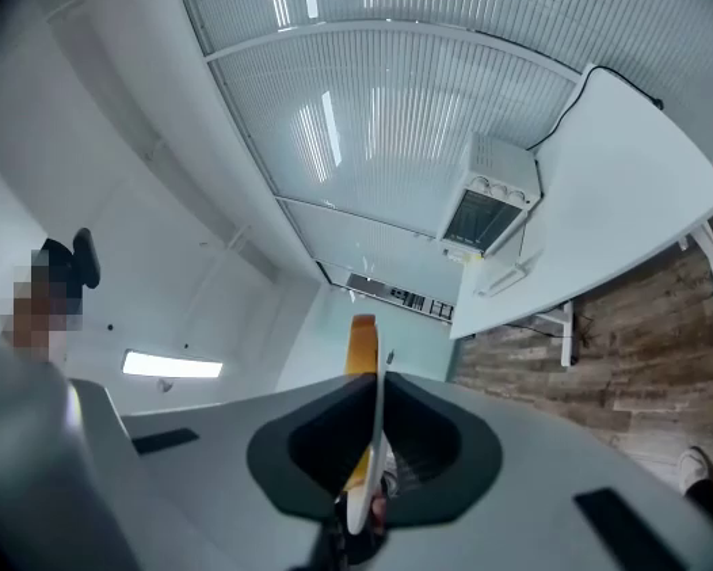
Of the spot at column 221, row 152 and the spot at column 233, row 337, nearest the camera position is the spot at column 221, row 152.
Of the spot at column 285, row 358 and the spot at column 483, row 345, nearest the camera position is the spot at column 483, row 345.
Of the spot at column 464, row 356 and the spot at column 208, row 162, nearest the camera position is the spot at column 208, row 162.
